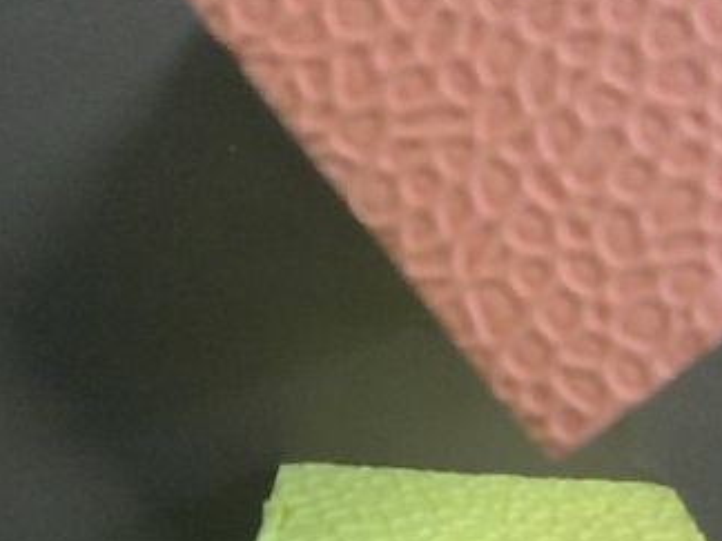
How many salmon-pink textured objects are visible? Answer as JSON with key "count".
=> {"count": 1}
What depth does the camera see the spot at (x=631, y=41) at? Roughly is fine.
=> Around 87 mm
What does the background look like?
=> It is a plain, dark grey surface with a darker shadow across it.
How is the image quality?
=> Dim, grainy and slightly blurry.
